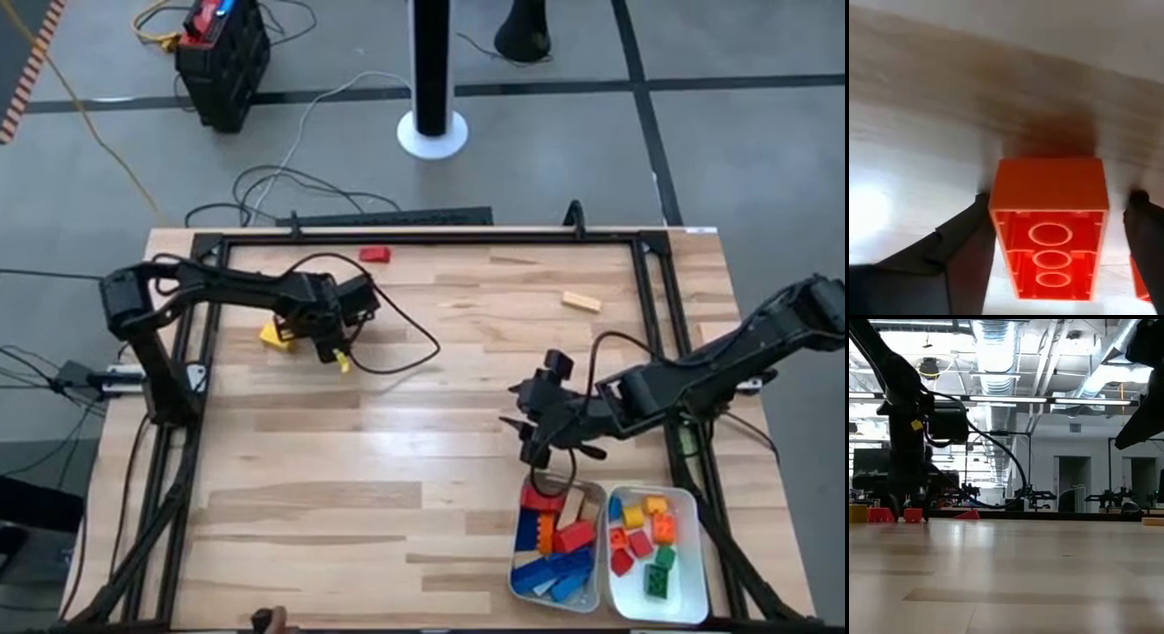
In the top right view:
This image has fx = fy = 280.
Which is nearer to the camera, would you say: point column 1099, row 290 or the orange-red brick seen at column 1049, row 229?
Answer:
orange-red brick seen at column 1049, row 229
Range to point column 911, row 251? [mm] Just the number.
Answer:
66
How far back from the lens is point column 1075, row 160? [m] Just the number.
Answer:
0.082
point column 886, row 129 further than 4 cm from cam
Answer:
Yes.
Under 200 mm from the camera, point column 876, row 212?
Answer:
Yes.
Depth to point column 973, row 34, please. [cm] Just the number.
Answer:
6.2
